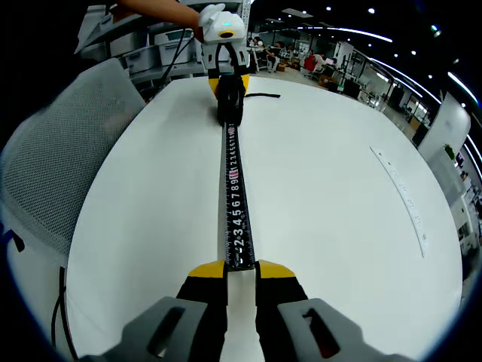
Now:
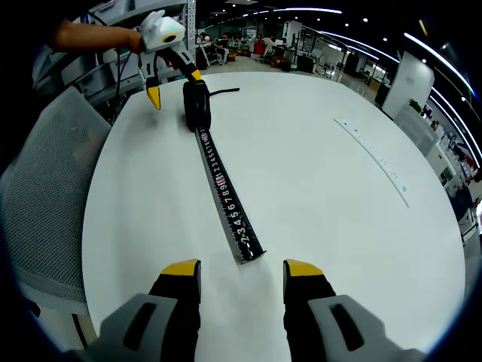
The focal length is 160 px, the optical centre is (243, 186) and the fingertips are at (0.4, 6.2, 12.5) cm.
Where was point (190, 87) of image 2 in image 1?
[227, 81]
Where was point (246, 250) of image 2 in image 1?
[235, 254]
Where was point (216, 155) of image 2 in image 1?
[237, 149]
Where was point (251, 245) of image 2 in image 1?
[244, 251]
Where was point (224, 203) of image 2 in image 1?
[230, 198]
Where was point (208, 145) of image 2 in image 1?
[232, 139]
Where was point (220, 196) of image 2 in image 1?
[227, 190]
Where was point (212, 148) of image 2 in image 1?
[235, 142]
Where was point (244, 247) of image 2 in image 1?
[234, 251]
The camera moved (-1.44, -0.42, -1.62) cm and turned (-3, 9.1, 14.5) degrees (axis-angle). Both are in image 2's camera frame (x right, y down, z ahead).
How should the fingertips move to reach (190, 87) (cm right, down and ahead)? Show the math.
Match in image 1: (227, 81)
Lens distortion: too large to triangulate
Depth ≈ 22.2 cm
Right of the camera ≈ -8.9 cm
Down from the camera ≈ -16.7 cm
Offset = (right, down, depth) - fingertips = (-8.9, -16.7, 22.2) - (0.4, 6.2, 12.5) = (-9.3, -22.9, 9.7) cm
Would the fingertips close on that exact spot? no
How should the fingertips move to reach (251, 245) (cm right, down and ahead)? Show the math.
Match in image 1: (244, 251)
Lens distortion: small
Without the rotation = (244, 251) rotated by (3, -9.1, -14.5) degrees = (234, 243)
Disparity in x = 234 - 251 = -17 px
Pixels from centre = 234 - 243 = -9 px
Depth = (focal length * move right - pixels from centre * move ahead) / disparity = (160 * (-1.44) - (-9) * (-1.62)) / (-17) = (-230.4 - 14.58) / (-17) = -244.98 / (-17) = 14.4 cm
Right of the camera ≈ 0.8 cm
Down from the camera ≈ 5.5 cm
Offset = (right, down, depth) - fingertips = (0.8, 5.5, 14.4) - (0.4, 6.2, 12.5) = (0.4, -0.7, 1.9) cm
Would the fingertips close on that exact spot? no
